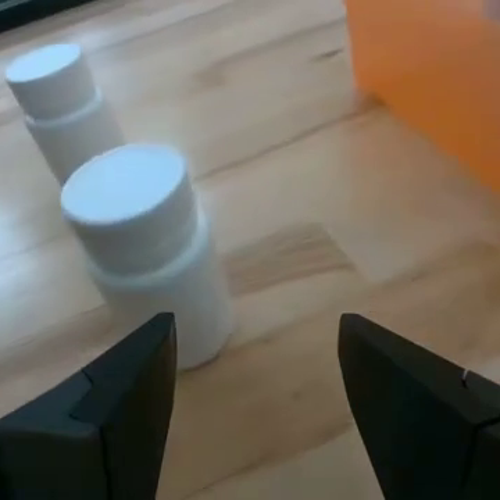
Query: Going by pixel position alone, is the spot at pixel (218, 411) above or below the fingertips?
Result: below
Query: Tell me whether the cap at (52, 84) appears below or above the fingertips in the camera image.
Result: above
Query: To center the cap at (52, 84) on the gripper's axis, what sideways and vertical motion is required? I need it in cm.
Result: left by 8.0 cm, up by 5.9 cm
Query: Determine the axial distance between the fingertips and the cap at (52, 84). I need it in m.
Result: 0.104 m
